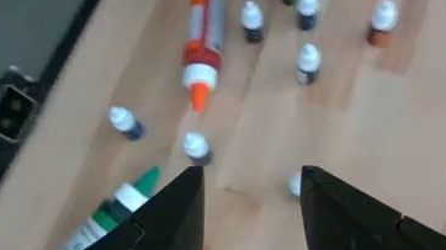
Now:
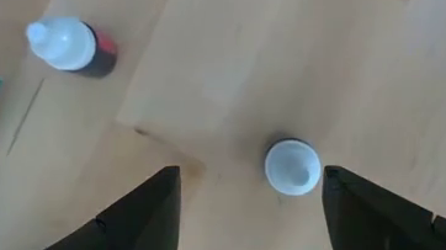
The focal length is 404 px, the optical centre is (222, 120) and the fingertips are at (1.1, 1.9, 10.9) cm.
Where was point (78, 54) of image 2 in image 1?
[202, 149]
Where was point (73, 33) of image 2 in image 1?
[201, 139]
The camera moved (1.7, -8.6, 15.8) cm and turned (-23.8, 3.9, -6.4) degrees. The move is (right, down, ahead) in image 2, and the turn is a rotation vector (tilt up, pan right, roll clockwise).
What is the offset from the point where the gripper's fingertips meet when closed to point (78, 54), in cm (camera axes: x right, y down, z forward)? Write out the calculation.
Same point in image 1: (202, 149)
Lens distortion: small
Without the rotation = (202, 149) rotated by (23.8, -3.9, 6.4) degrees = (178, -29)
Disparity in x = 178 − 78 = 100 px
Pixels from centre = 178 − 222 = -44 px
Depth = (focal length × move right − pixels from centre × move ahead) ÷ disparity = (404 × 1.7 − (-44) × 15.8) ÷ 100 = (686.8 − (-695.2)) ÷ 100 = 1382 ÷ 100 = 13.8 cm
Right of the camera = (x − centre x) × depth ÷ focal length = (78 − 222) × 13.8 ÷ 404 = -4.9 cm
Down from the camera = (y − centre y) × depth ÷ focal length = (54 − 120) × 13.8 ÷ 404 = -2.3 cm
Offset = (right, down, depth) − fingertips = (-4.9, -2.3, 13.8) − (1.1, 1.9, 10.9) = (-6.0, -4.2, 2.9) cm
Would the fingertips close on that exact spot? no
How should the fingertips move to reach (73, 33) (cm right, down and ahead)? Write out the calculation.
Same point in image 1: (201, 139)
Lens distortion: small
Without the rotation = (201, 139) rotated by (23.8, -3.9, 6.4) degrees = (178, -41)
Disparity in x = 178 − 73 = 105 px
Pixels from centre = 178 − 222 = -44 px
Depth = (focal length × move right − pixels from centre × move ahead) ÷ disparity = (404 × 1.7 − (-44) × 15.8) ÷ 105 = (686.8 − (-695.2)) ÷ 105 = 1382 ÷ 105 = 13.2 cm
Right of the camera = (x − centre x) × depth ÷ focal length = (73 − 222) × 13.2 ÷ 404 = -4.9 cm
Down from the camera = (y − centre y) × depth ÷ focal length = (33 − 120) × 13.2 ÷ 404 = -2.8 cm
Offset = (right, down, depth) − fingertips = (-4.9, -2.8, 13.2) − (1.1, 1.9, 10.9) = (-6.0, -4.7, 2.3) cm
Would the fingertips close on that exact spot? no
